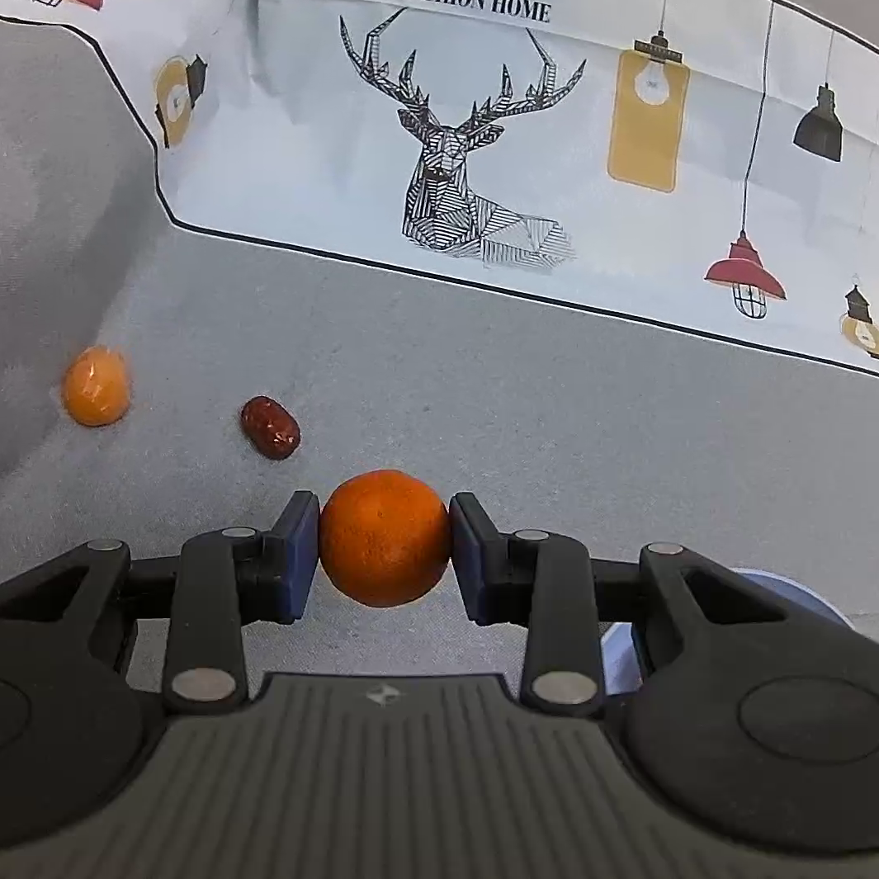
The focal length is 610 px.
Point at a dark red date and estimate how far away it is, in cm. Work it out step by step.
Pixel: (269, 427)
Opposite edges: (244, 403), (293, 452)
Size in the image = √((293 − 244)² + (452 − 403)²) = 69 px
Real size ≈ 3.3 cm
Distance = focal length × real size / size in the image = 610 × 3.3 / 69 = 29.2 cm
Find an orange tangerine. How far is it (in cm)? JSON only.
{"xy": [385, 536], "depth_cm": 13.7}
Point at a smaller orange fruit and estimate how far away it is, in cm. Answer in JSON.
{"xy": [97, 385], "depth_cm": 27.4}
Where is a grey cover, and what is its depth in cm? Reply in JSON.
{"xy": [572, 432], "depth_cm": 32.2}
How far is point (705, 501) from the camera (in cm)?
29.9
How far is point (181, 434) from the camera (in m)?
0.289
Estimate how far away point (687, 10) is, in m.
0.390
